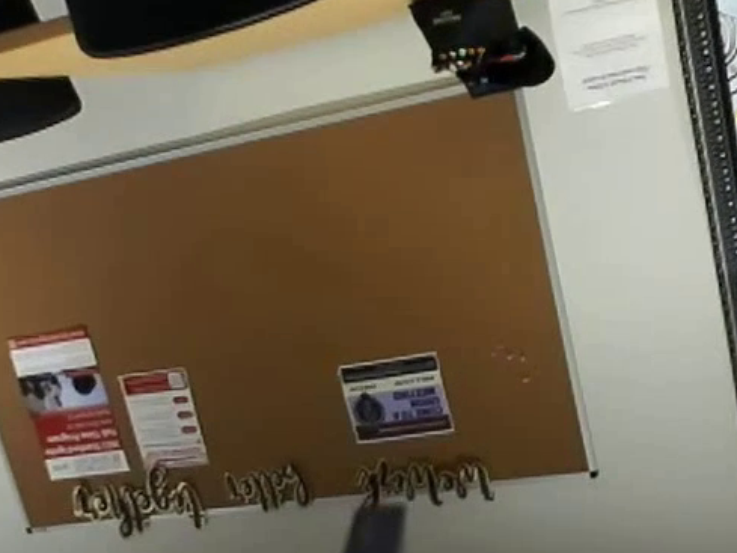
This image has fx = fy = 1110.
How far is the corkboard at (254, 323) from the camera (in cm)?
312.9
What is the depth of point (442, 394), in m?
3.014
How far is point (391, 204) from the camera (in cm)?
289.1
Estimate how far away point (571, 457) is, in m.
2.955
